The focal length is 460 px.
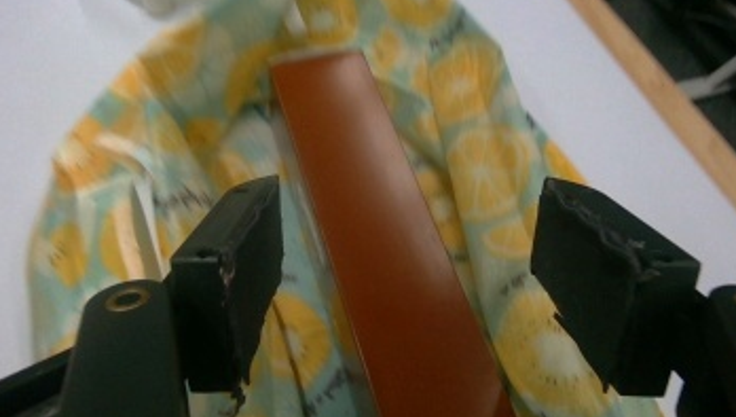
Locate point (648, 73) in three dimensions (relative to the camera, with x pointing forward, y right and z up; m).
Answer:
(0.422, 0.260, 0.126)

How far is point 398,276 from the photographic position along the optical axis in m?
0.185

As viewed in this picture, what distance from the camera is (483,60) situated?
0.238m

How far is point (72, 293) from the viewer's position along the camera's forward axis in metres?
0.195

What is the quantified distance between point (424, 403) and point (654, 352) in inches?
4.34

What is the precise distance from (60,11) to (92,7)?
0.017 meters

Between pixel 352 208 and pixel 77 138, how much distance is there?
0.143m

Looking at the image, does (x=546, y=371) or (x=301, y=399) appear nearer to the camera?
(x=546, y=371)

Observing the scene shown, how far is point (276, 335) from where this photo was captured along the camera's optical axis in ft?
0.666

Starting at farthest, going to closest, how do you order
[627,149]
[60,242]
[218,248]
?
[627,149] > [60,242] > [218,248]

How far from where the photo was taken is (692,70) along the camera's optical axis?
1.502 metres

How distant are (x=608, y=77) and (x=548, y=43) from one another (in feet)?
0.181

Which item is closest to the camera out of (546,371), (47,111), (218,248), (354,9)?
(218,248)

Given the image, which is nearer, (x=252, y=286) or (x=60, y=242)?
(x=252, y=286)

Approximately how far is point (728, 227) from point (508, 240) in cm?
23.5

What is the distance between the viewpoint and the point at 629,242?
7.2 cm

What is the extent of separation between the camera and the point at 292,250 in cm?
23.5

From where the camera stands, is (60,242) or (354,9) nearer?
(60,242)

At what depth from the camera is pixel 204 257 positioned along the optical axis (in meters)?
0.069

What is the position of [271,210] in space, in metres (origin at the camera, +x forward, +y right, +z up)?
(0.088, -0.019, 0.000)

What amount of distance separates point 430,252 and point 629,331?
12.3 centimetres

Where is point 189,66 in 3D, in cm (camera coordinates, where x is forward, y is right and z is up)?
(19.1, -7.6, 6.0)

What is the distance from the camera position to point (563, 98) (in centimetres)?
34.4
